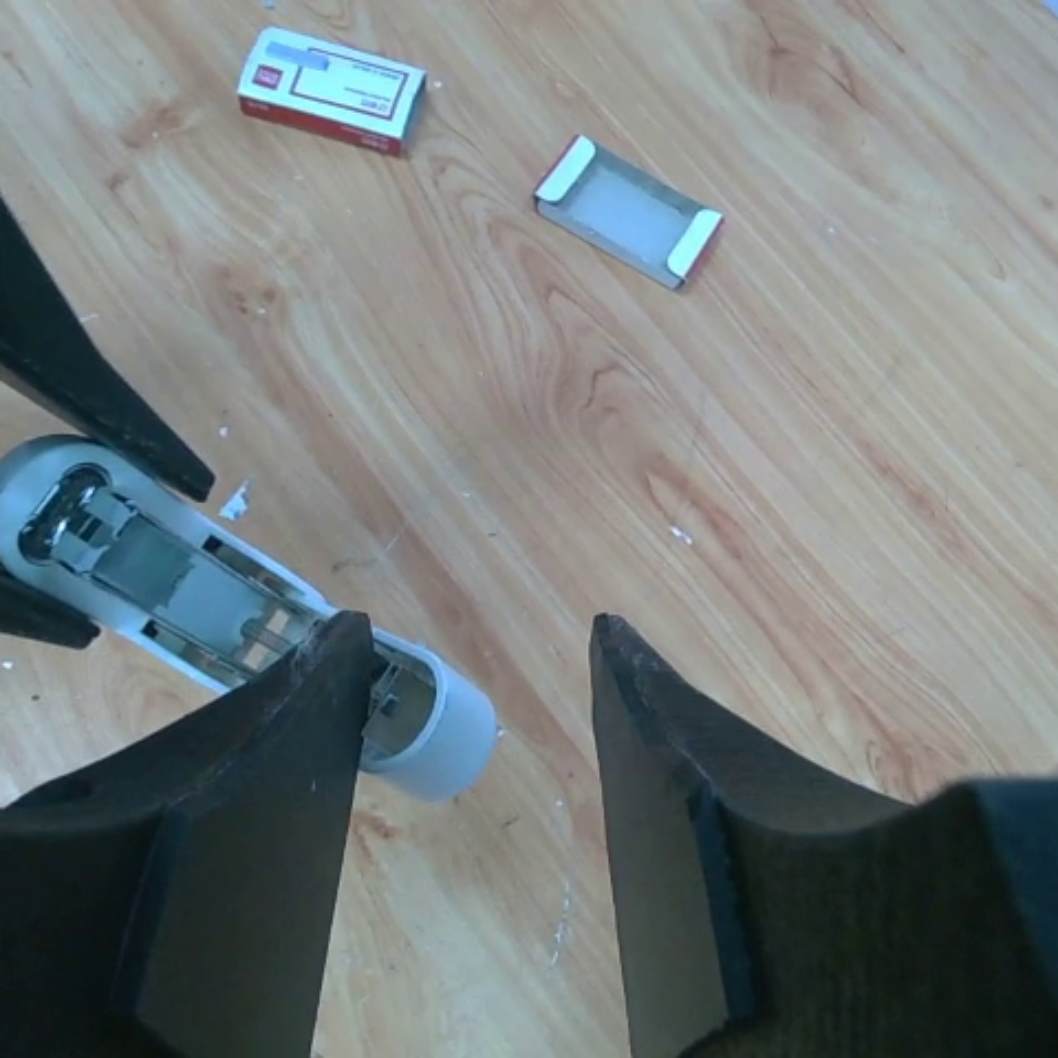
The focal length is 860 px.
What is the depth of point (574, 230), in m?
0.35
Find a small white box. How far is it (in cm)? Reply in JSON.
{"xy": [305, 82], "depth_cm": 34.4}
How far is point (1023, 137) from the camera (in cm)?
40.9
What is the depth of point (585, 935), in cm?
26.9
